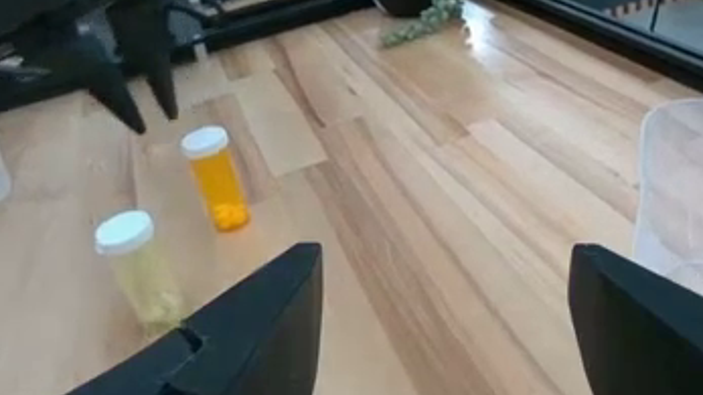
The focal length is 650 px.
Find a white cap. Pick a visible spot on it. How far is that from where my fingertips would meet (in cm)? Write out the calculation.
Where the fingertips would meet: pixel (455, 268), depth ~ 10.9 cm
White cap: pixel (124, 231), depth ~ 30.4 cm
Ahead = object depth - fingertip depth = 30.4 - 10.9 = 19.5 cm
Right of the fingertips ~ -13.6 cm
Down from the fingertips ~ 1.6 cm
Distance = sqrt(ahead**2 + right**2 + down**2) = sqrt(19.5**2 + (-13.6)**2 + 1.6**2) = 23.8 cm
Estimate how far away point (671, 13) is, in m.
2.820
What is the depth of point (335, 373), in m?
0.288
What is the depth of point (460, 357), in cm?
28.3
